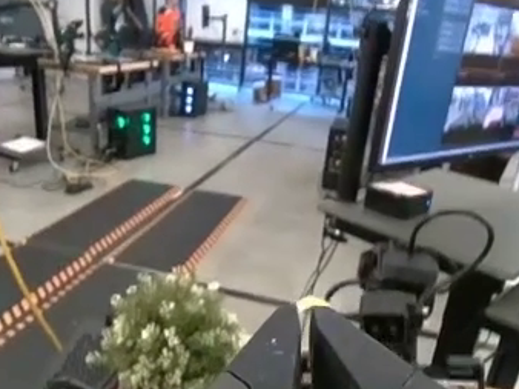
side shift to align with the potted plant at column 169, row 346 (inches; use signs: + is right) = -4.1
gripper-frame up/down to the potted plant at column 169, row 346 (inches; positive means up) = -8.9
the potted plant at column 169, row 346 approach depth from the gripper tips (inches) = 14.3
